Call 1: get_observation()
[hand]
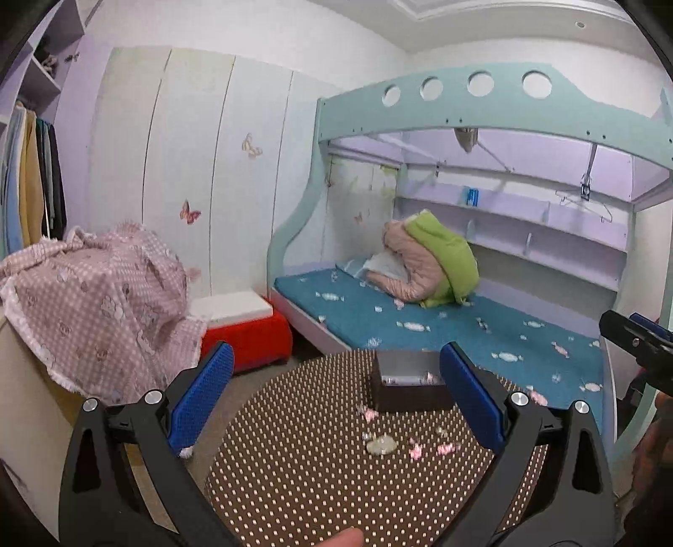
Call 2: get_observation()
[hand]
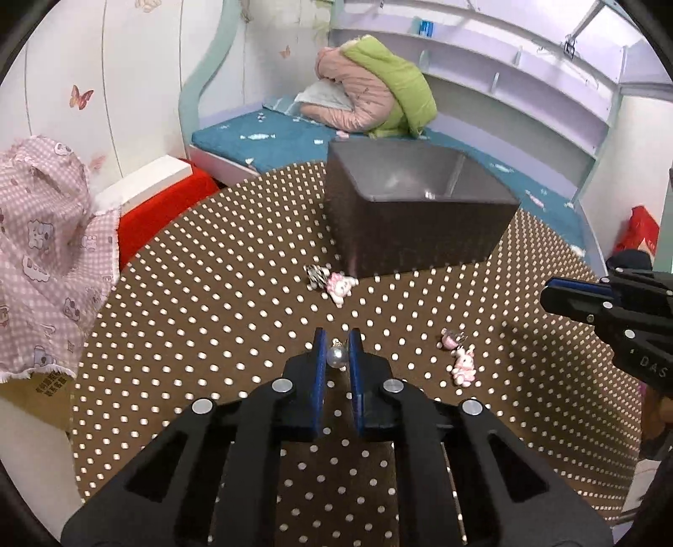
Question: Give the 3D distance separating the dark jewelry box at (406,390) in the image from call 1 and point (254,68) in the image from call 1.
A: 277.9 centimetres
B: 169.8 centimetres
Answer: B

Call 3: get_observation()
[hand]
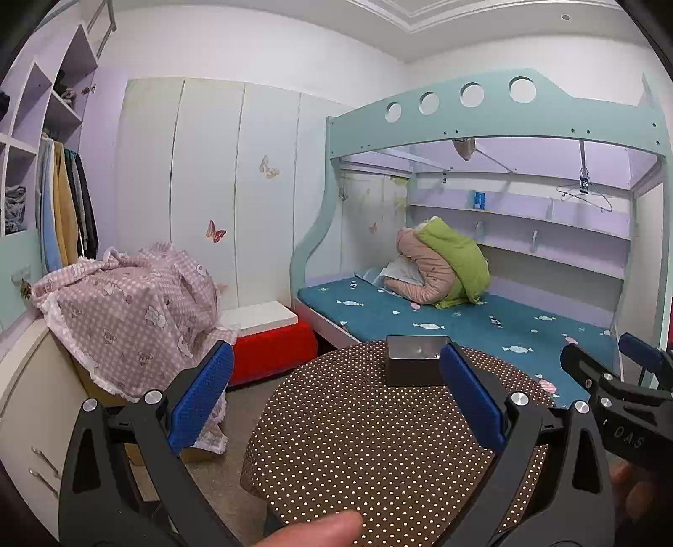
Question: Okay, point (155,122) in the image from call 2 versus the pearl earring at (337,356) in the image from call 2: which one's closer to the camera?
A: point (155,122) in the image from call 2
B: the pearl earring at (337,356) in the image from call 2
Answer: B

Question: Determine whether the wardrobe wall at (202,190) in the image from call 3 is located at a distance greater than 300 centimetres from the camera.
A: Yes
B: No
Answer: B

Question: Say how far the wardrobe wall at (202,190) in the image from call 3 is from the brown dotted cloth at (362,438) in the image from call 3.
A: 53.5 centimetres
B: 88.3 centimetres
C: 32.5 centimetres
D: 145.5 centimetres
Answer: D

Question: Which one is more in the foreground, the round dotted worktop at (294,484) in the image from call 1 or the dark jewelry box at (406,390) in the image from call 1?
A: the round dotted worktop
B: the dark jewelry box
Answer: A

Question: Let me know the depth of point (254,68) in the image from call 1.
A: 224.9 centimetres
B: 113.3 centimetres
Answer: B

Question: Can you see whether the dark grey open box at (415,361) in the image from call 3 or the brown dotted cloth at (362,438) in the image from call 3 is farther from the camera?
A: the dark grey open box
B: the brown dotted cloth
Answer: A

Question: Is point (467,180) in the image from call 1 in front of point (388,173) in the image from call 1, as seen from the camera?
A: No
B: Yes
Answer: B

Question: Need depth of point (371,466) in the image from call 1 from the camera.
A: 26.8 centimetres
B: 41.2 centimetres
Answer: A

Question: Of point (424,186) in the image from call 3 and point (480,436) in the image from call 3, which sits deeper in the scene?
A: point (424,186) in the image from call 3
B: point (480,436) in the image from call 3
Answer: A

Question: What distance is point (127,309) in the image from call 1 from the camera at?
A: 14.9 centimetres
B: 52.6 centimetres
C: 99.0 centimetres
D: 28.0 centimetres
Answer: B

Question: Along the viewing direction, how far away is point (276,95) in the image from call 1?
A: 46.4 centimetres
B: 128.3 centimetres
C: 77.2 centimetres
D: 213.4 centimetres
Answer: B

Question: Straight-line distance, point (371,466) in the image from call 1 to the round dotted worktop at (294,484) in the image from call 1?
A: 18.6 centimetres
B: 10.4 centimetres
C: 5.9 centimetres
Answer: B

